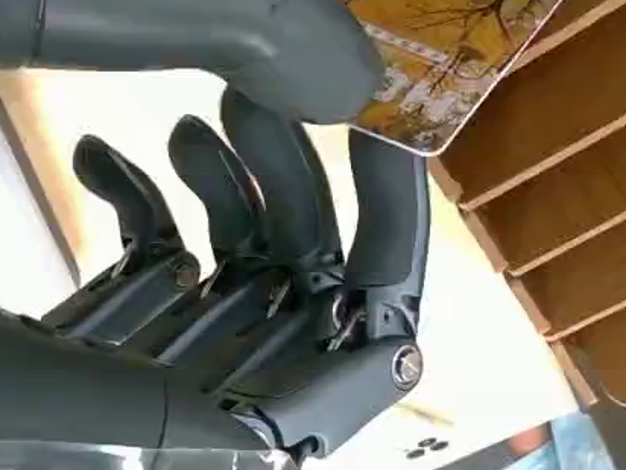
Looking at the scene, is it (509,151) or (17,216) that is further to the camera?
(17,216)

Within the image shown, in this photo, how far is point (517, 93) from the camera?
16.9 centimetres

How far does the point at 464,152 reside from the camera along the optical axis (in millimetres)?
168

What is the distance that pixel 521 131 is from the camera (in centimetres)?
16.2

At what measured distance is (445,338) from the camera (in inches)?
16.54

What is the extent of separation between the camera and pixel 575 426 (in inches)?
31.92

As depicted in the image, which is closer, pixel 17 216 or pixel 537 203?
pixel 537 203

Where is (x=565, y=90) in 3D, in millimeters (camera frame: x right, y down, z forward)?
(65, -37, 162)

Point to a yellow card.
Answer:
(459, 19)

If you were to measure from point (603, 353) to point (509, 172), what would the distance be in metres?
0.074

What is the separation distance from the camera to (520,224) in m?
0.174

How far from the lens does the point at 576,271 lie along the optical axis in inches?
7.14

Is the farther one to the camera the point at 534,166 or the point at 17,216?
the point at 17,216

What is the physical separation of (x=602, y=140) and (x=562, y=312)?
49 millimetres

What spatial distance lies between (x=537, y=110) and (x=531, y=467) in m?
0.770

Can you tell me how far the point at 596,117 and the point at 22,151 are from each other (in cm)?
19.0

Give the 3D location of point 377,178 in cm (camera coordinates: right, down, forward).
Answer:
(1.3, -1.1, 13.3)

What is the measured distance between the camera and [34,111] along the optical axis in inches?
9.05
